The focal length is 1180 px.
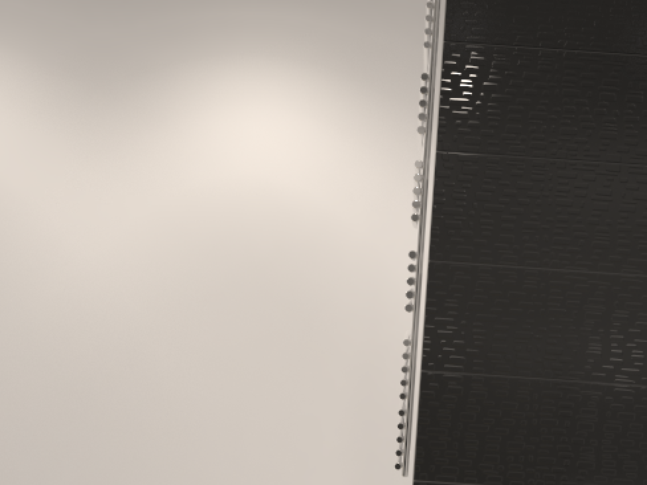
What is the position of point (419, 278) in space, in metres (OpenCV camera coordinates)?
(0.25, 0.09, 3.04)

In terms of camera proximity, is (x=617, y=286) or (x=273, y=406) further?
(x=273, y=406)

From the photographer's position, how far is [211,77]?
4.25m

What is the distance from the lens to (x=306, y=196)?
4.20 m

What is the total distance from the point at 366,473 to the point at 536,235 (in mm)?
1524

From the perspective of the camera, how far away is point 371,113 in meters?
4.19

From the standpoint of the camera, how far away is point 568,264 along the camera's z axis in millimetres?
2943

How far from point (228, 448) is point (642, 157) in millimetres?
1956

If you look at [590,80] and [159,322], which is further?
[159,322]

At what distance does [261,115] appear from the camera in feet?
13.9

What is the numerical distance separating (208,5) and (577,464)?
7.21 ft

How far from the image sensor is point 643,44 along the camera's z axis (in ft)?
9.64

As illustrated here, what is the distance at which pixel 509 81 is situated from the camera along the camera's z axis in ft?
9.74

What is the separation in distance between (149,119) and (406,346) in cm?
164

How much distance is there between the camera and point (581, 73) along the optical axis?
116 inches

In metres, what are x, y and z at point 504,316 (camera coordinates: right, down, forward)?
(0.46, 0.19, 2.95)

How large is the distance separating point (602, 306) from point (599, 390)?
0.21m

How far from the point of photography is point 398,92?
4.18m

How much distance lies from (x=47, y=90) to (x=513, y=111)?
199 centimetres

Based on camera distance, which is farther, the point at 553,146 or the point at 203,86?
the point at 203,86

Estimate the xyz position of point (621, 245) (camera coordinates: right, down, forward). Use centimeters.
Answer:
(76, 1, 293)
